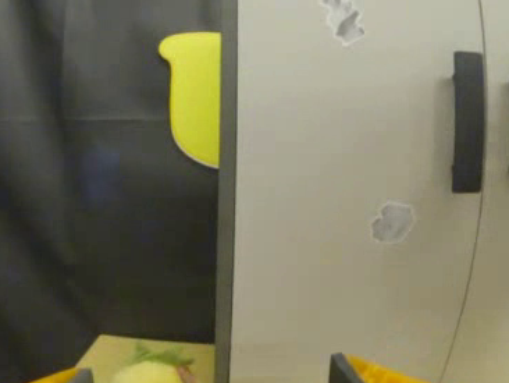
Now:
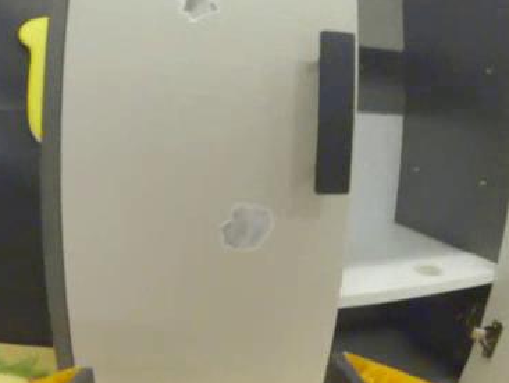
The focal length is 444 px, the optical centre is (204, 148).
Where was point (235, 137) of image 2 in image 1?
[385, 145]
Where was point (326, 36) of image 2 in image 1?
[458, 56]
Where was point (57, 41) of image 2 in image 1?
[231, 64]
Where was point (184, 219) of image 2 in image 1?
[340, 217]
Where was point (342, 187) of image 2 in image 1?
[475, 186]
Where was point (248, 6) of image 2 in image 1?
[390, 30]
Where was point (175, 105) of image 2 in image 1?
[334, 118]
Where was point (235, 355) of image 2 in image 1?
[374, 341]
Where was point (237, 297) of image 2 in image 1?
[381, 287]
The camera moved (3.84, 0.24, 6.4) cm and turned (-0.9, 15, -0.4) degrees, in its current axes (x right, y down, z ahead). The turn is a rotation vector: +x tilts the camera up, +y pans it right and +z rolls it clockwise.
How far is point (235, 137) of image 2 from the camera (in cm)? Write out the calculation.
Same point in image 1: (385, 145)
Lens distortion: too large to triangulate
Depth by eye ≈ 37.6 cm
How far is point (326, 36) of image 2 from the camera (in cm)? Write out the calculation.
Same point in image 1: (458, 56)
Lens distortion: too large to triangulate
Depth by eye ≈ 34.3 cm
